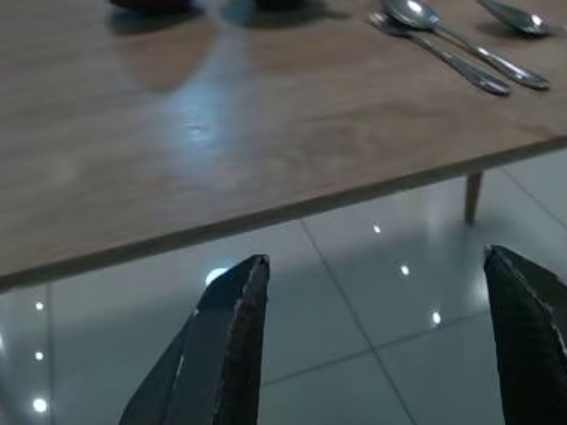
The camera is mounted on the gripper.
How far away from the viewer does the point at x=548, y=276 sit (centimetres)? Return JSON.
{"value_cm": 9.5}
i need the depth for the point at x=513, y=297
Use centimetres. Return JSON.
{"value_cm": 9.2}
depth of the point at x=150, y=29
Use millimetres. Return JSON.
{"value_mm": 492}
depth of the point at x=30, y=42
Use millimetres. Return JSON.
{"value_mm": 478}
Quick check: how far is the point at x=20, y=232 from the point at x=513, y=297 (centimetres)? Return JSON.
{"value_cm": 25.9}
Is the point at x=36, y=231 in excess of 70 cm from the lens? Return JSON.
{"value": false}
